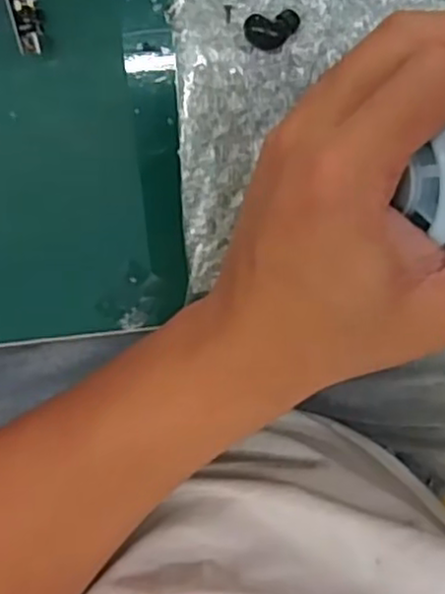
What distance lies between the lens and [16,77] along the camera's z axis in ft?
0.85

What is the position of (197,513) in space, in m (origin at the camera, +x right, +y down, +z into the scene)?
(-0.011, 0.094, 0.321)

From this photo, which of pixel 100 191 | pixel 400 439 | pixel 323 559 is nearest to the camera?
pixel 100 191

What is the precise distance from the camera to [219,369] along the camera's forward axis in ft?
0.79

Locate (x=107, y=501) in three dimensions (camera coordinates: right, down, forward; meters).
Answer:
(-0.041, 0.073, 0.264)

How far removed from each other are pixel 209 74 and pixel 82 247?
8.4 cm

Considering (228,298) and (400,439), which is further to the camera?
(400,439)

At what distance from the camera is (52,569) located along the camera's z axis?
27.3 cm

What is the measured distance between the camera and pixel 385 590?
0.29 m

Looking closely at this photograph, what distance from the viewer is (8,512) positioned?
26.1 cm

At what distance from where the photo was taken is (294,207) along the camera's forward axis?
207mm

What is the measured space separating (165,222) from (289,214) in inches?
3.11

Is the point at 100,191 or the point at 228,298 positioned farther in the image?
the point at 100,191

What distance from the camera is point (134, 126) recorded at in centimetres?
26.5

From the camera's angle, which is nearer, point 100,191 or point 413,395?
point 100,191

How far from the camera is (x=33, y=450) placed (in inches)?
10.43

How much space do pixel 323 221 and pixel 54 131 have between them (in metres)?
0.12

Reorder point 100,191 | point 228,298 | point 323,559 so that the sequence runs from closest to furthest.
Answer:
point 228,298 → point 100,191 → point 323,559

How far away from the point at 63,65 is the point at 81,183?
1.77 inches

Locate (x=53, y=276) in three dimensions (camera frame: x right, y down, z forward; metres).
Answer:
(-0.066, -0.009, 0.281)

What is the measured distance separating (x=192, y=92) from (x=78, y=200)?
0.200ft

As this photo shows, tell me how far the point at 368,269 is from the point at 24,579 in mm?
170

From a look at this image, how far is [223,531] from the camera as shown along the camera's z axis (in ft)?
1.04
